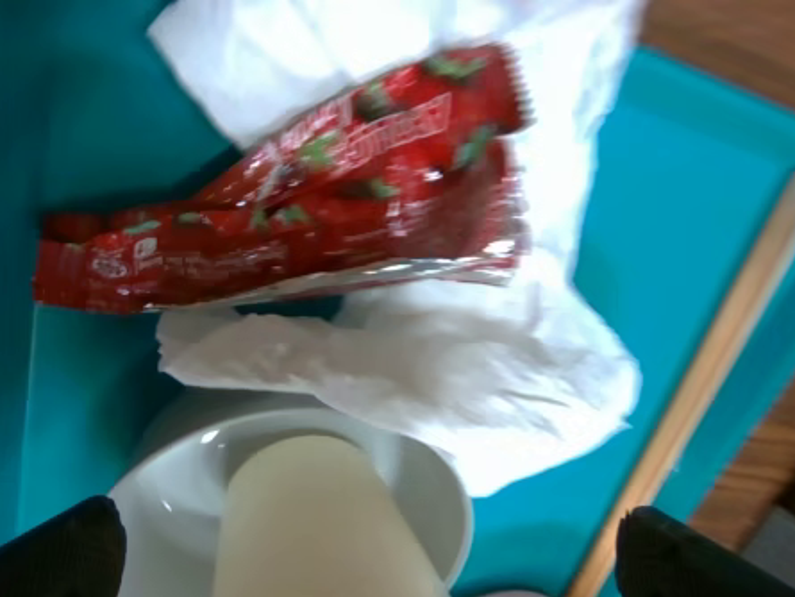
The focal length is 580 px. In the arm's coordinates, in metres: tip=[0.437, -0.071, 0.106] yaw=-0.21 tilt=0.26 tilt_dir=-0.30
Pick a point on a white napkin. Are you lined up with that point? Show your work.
White napkin: at (488, 369)
Going straight down, the gripper lands at: (308, 349)
Error right in the image ≈ 0.051 m
Error up in the image ≈ -0.012 m
Image right, in the arm's axes = (cos(yaw), sin(yaw)) = (cos(-0.21), sin(-0.21)) = (0.978, -0.208)
Image up, in the arm's axes = (-sin(yaw), cos(yaw)) = (0.208, 0.978)
Move = error right × image right + error up × image up = 0.051 × (0.978, -0.208) + (-0.012) × (0.208, 0.978) = (0.047, -0.022) m
Goal = tip + move = (0.437, -0.071) + (0.047, -0.022) = (0.484, -0.093) m
Distance to move = √(0.047² + (-0.022)²) = 0.052 m
Lined up (within 0.02 m)? 0.052 ≥ 0.02, so no
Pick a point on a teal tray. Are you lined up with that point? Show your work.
Teal tray: at (88, 133)
Going straight down, the gripper lands at: (308, 349)
Error right in the image ≈ -0.049 m
Error up in the image ≈ 0.048 m
Image right, in the arm's axes = (cos(yaw), sin(yaw)) = (cos(-0.21), sin(-0.21)) = (0.978, -0.208)
Image up, in the arm's axes = (-sin(yaw), cos(yaw)) = (0.208, 0.978)
Move = error right × image right + error up × image up = -0.049 × (0.978, -0.208) + 0.048 × (0.208, 0.978) = (-0.038, 0.057) m
Goal = tip + move = (0.437, -0.071) + (-0.038, 0.057) = (0.399, -0.014) m
Distance to move = √((-0.038)² + 0.057²) = 0.069 m
Lined up (within 0.02 m)? 0.069 ≥ 0.02, so no
